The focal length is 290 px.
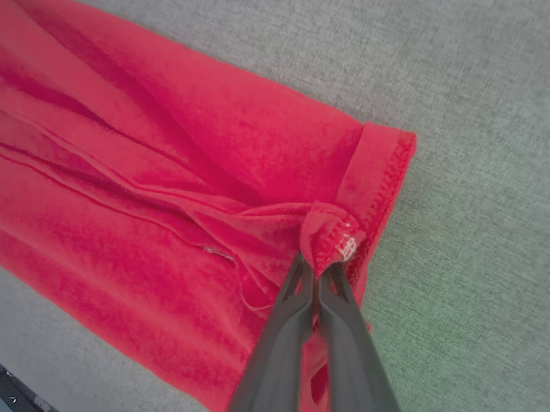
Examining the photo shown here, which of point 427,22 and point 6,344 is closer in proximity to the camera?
point 427,22

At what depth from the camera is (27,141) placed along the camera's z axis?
14.5cm

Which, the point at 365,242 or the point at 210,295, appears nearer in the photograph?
the point at 365,242

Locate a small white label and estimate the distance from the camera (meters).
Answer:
(347, 248), 0.084 meters

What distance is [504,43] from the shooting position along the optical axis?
0.099 meters

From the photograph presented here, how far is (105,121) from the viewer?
129 mm

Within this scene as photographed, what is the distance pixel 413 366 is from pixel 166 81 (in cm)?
15.4

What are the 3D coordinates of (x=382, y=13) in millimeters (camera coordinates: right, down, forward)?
(43, -77, 109)

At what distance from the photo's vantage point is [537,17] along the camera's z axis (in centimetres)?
9.6

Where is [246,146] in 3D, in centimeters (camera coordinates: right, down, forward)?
(-1.1, -2.3, 11.3)

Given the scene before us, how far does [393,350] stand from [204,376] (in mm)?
81

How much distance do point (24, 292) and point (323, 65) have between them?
19.8cm

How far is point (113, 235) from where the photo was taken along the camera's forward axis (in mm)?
133

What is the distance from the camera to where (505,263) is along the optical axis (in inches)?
3.94

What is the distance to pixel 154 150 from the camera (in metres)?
0.123

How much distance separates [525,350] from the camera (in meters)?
0.100

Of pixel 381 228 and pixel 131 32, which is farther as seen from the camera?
pixel 131 32

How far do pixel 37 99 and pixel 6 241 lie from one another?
2.92 inches
